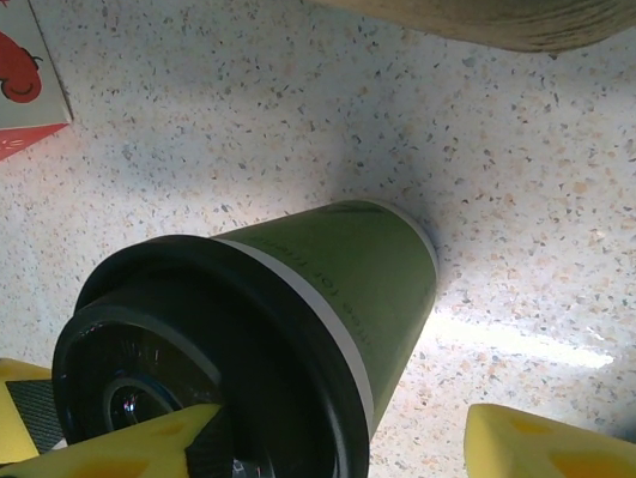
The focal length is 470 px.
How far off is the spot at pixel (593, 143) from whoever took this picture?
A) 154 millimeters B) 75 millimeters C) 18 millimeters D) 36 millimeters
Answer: A
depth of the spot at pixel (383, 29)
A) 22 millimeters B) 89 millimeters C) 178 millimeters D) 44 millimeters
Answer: C
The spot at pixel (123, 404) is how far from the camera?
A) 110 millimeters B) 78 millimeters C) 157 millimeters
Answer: A
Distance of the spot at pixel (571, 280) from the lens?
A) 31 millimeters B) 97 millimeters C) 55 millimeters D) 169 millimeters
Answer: D
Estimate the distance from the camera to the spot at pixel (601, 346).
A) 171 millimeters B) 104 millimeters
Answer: A
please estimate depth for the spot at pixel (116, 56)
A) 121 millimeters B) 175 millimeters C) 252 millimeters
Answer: C
